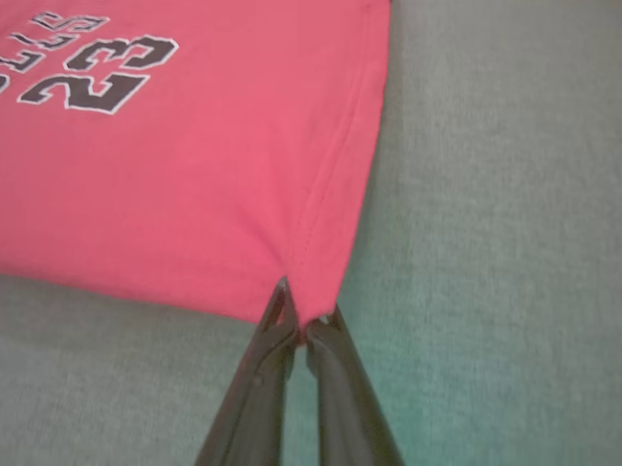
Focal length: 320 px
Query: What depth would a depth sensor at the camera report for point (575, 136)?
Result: roughly 18.1 cm
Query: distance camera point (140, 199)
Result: roughly 15.7 cm
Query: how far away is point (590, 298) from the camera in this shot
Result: roughly 14.5 cm
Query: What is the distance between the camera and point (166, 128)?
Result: roughly 18.2 cm
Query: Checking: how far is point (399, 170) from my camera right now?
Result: roughly 17.5 cm
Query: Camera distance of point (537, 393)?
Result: roughly 13.1 cm
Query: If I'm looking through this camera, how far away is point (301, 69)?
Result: roughly 19.8 cm
